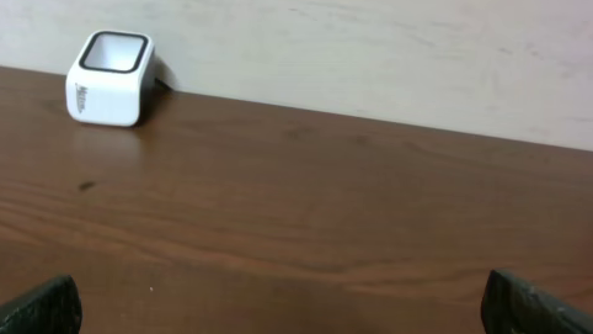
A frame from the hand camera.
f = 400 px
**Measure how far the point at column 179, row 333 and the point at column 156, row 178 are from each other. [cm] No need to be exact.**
19 cm

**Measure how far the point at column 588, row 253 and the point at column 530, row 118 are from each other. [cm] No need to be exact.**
26 cm

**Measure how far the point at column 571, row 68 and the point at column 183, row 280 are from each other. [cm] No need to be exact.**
58 cm

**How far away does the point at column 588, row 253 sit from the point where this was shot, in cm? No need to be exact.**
41 cm

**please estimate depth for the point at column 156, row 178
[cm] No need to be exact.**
40 cm

